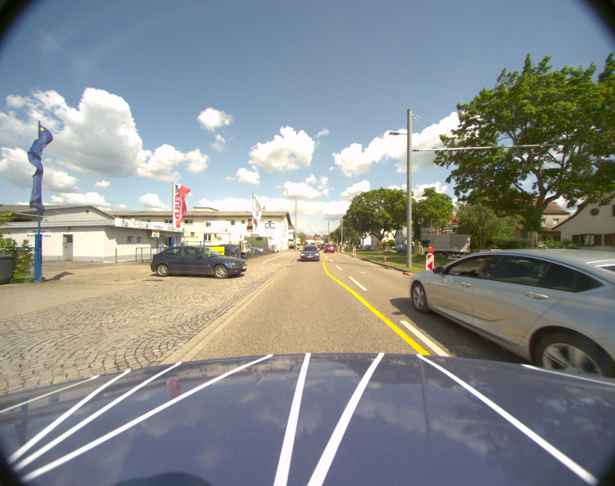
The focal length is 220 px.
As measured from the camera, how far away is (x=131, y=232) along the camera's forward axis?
1839 cm

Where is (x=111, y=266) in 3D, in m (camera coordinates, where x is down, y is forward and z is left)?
(1.45, 15.16, 13.85)

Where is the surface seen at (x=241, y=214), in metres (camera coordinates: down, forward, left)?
(-6.22, 43.93, 13.61)

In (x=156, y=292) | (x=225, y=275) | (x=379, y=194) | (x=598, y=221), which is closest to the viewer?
(x=156, y=292)

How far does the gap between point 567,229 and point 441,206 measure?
1326cm

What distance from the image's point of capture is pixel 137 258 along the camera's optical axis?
18998 millimetres

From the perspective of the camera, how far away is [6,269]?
774 cm

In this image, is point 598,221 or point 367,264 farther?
point 598,221

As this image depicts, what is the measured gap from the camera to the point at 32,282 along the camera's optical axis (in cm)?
806

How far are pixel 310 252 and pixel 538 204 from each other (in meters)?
17.1

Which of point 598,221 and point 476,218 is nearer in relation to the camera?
point 598,221

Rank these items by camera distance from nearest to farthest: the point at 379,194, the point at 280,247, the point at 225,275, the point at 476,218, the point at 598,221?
the point at 225,275 → the point at 598,221 → the point at 476,218 → the point at 280,247 → the point at 379,194

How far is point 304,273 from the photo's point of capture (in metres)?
12.4

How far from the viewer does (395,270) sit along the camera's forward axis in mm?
13958

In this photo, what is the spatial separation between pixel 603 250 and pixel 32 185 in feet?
136

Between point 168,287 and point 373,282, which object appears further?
point 373,282

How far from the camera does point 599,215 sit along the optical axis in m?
21.9

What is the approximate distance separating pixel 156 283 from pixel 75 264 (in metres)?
12.0

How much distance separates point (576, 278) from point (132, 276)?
1452cm

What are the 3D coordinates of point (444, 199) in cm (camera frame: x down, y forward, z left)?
(-619, 2940, -1853)

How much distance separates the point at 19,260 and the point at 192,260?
6044mm

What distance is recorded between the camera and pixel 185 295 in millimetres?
6875

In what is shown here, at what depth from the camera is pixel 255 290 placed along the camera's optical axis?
7.93m
